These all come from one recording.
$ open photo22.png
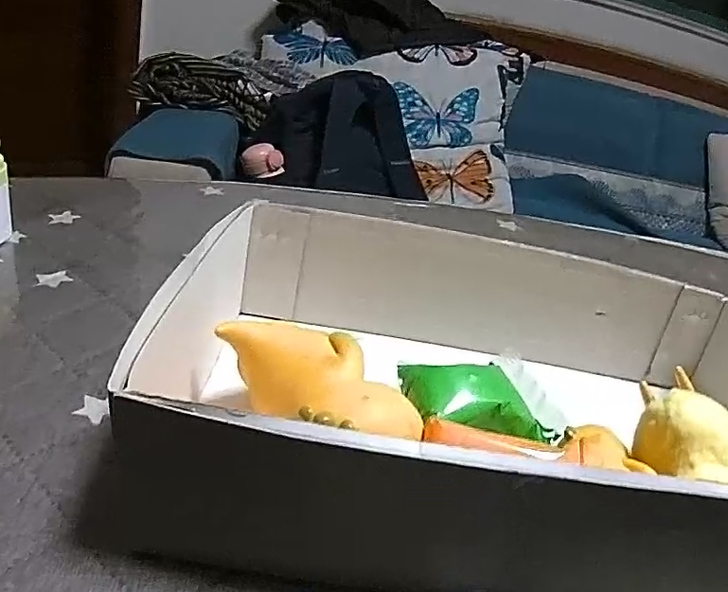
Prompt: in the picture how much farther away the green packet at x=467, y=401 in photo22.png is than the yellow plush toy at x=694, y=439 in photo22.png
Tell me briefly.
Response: 1.6 inches farther.

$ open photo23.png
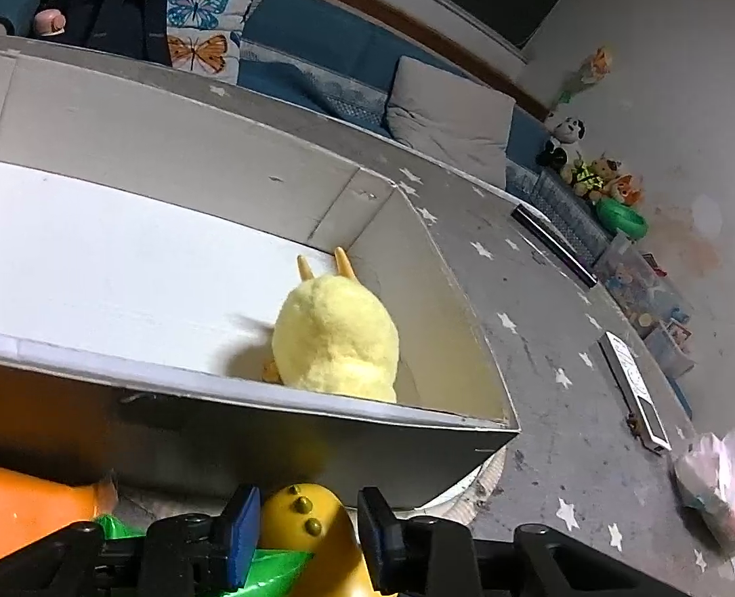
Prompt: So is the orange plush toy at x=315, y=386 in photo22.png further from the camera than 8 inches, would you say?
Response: Yes

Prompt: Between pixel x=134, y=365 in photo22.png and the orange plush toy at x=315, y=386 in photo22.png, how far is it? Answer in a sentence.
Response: My estimate is 2.9 inches.

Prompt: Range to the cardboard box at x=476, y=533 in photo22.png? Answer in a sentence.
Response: The cardboard box at x=476, y=533 in photo22.png sits about 8.4 inches away.

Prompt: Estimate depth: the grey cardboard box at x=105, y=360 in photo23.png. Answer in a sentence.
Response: Its depth is about 4.4 inches.

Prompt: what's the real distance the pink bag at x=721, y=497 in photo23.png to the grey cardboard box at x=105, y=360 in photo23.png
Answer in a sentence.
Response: I get 19.9 inches.

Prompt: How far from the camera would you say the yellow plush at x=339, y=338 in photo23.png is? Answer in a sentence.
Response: I'd say 7.7 inches.

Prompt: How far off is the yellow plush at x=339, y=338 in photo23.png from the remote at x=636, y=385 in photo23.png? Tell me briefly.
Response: Roughly 17.2 inches.

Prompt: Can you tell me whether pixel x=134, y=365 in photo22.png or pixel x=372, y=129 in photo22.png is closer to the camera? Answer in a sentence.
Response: It looks like pixel x=134, y=365 in photo22.png is nearer.

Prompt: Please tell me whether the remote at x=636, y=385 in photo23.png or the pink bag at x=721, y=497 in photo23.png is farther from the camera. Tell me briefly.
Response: Looks like the remote.

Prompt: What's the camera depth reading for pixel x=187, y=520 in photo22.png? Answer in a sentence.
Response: That's 8.8 inches.

